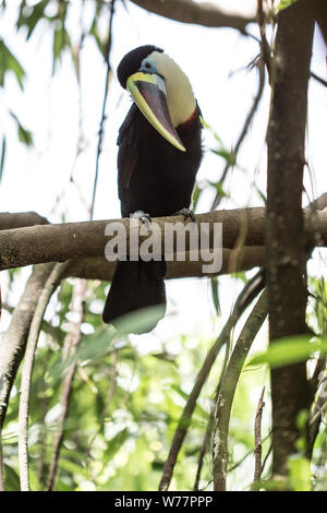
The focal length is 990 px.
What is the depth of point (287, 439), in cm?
83.5
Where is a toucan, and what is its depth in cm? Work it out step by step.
Position in the image: (153, 167)
Edge pixels: (135, 331), (161, 49)
Size in the image = √((161 − 135)² + (331 − 49)²) = 283 px
Actual size ≈ 45.0 cm
Distance from the camera = focal length × actual size ÷ size in the image = 990 × 45.0 ÷ 283 = 157.4 cm
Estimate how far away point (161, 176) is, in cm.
159.8
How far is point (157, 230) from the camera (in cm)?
119.3
